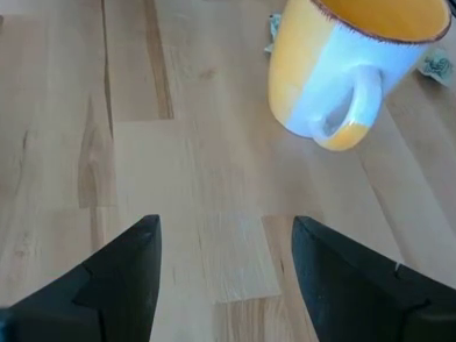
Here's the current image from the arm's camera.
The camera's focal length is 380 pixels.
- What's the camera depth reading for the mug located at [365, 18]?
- 10.0 inches
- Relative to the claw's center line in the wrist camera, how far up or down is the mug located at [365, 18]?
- 2.5 inches up
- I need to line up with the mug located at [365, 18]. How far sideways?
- 4.1 inches to the right
